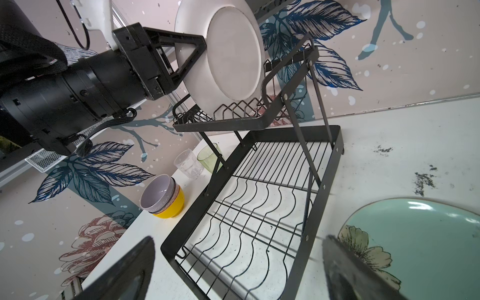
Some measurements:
### Were the photo reflected across its vertical midline, where would the mint plate at x=415, y=228 end up, left or right?
left

### Relative to the mint plate at x=415, y=228, is the camera's pointing error a leftward one?
yes

